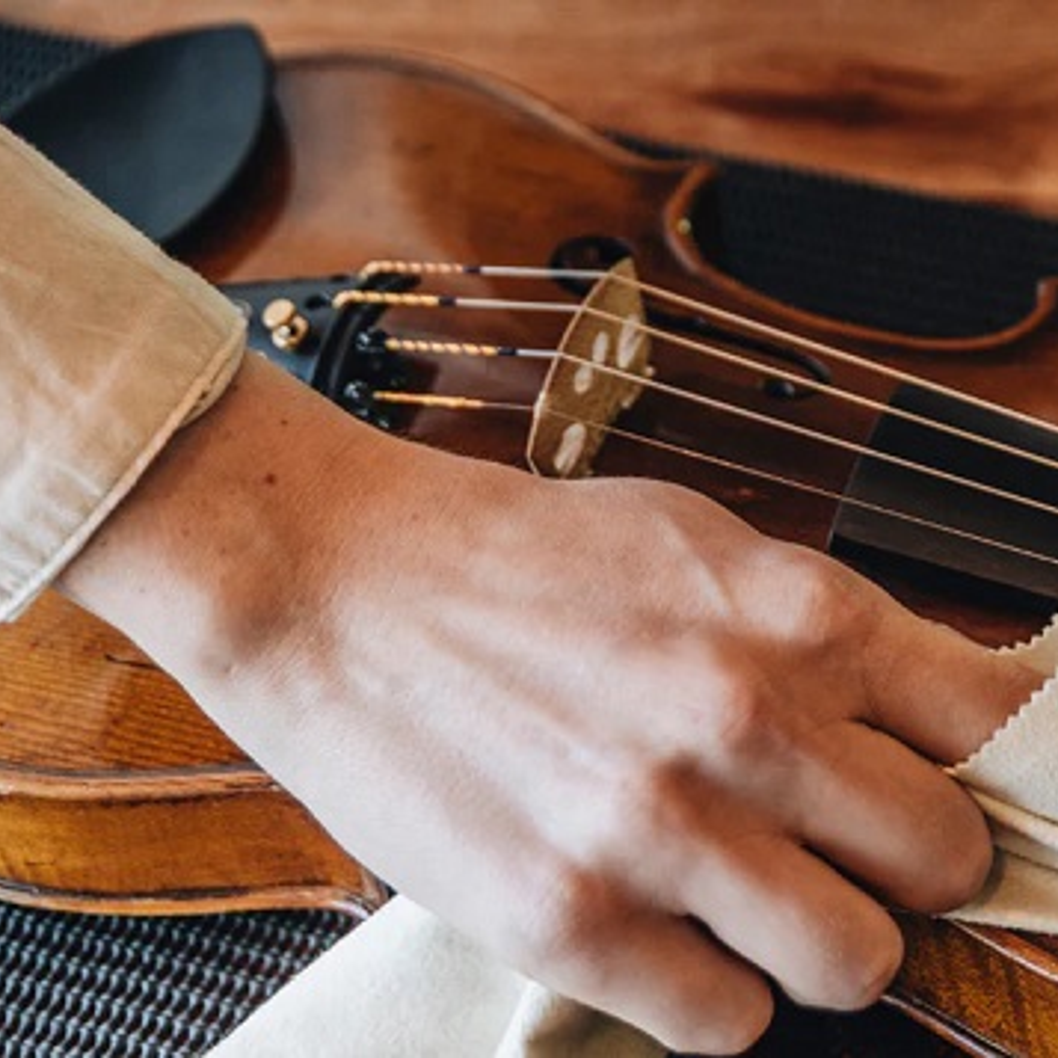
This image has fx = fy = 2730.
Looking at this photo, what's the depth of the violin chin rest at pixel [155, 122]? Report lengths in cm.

60.6 centimeters

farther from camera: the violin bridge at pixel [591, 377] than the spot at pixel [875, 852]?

yes

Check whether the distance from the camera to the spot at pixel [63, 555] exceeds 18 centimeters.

yes

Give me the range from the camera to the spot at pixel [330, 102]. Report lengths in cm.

60.7 centimeters

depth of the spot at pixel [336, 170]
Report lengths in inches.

23.3 inches

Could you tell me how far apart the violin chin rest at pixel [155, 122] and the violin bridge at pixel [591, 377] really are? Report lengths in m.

0.146 meters

